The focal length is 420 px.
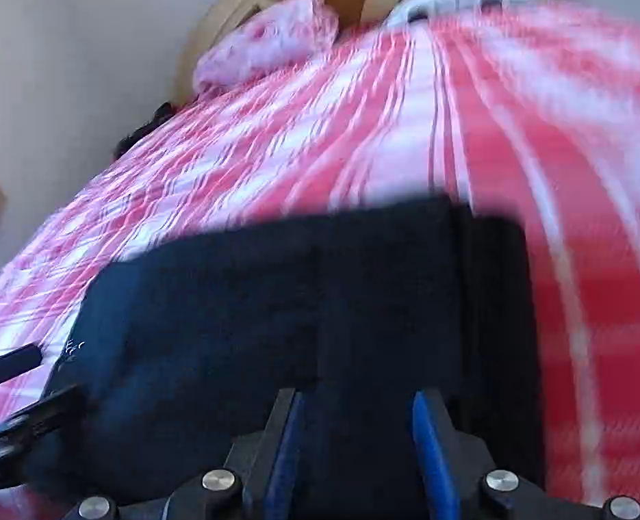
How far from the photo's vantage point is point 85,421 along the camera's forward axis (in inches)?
7.54

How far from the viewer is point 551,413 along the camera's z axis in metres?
0.126

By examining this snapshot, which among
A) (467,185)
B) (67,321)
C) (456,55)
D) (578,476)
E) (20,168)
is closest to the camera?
(578,476)

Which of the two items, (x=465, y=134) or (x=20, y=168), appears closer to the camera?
(x=465, y=134)

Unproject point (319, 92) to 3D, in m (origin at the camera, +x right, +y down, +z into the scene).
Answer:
(-0.006, -0.330, 0.782)

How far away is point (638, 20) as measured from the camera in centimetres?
127.3

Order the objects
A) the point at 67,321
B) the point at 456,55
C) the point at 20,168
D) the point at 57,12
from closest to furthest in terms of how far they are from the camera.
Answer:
1. the point at 67,321
2. the point at 456,55
3. the point at 20,168
4. the point at 57,12

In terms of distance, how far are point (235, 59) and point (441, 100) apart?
1.124 m

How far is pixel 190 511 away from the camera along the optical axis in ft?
0.208

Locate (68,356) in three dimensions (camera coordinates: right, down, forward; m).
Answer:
(-0.178, 0.064, 0.253)

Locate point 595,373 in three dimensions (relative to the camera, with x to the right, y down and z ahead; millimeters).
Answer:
(101, 40, 127)

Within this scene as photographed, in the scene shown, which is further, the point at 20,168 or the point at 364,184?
the point at 20,168

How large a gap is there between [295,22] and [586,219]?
1.397 metres

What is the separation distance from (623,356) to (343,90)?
0.686 meters

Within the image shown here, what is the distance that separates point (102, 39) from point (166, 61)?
1.519 ft

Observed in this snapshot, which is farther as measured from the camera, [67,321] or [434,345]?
[67,321]

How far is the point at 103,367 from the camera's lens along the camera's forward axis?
21.2 cm

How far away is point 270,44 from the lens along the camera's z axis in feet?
4.325

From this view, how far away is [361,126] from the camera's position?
49.3cm

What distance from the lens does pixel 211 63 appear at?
1426mm

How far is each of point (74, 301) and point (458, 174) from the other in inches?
16.14

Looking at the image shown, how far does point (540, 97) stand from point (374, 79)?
387 mm

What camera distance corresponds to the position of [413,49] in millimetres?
882
